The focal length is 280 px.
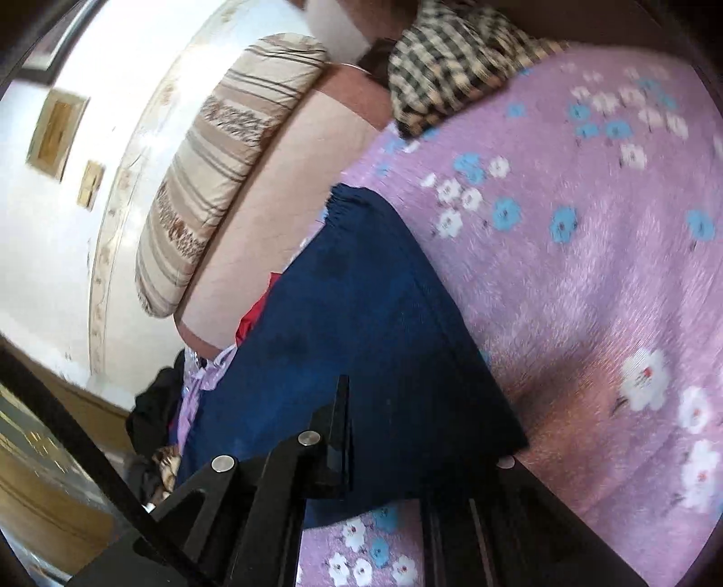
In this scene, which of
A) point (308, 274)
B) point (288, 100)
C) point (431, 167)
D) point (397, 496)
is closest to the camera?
point (397, 496)

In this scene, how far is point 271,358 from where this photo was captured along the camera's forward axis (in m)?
0.28

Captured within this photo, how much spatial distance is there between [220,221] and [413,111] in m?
0.42

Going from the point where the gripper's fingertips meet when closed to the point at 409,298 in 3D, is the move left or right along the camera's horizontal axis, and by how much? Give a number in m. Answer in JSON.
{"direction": "right", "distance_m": 0.030}

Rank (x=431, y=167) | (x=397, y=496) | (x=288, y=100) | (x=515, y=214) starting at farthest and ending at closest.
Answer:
(x=288, y=100)
(x=431, y=167)
(x=515, y=214)
(x=397, y=496)

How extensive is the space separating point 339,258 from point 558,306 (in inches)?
7.33

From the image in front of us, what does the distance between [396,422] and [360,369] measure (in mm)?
47

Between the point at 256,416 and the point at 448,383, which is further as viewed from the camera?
the point at 256,416

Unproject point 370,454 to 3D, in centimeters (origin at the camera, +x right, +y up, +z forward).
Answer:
(0.7, -7.9, 13.8)

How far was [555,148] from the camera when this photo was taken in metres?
0.12

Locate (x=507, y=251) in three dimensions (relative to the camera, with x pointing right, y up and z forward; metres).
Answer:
(0.084, 0.033, 0.138)

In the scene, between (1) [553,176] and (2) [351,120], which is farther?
(2) [351,120]

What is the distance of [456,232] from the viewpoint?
0.18 metres

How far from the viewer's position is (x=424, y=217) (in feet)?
0.70

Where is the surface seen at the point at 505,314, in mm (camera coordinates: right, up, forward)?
(74, -2, 125)

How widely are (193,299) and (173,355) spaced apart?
571 mm

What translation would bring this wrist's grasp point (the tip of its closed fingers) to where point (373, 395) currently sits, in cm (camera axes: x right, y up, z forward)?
(0.8, -1.3, 2.8)

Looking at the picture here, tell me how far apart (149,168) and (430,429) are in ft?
3.00

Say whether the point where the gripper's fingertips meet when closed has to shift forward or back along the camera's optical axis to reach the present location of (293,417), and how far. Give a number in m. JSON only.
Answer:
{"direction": "forward", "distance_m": 0.084}

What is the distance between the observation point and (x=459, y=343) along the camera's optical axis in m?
0.14

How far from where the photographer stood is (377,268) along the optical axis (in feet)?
0.67

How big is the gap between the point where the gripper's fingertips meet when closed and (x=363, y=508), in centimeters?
7.8

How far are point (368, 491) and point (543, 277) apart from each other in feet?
0.47

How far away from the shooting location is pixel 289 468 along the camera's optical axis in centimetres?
6.5

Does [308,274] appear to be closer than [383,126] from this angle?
Yes

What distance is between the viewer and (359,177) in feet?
1.22

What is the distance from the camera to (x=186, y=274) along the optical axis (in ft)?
1.71
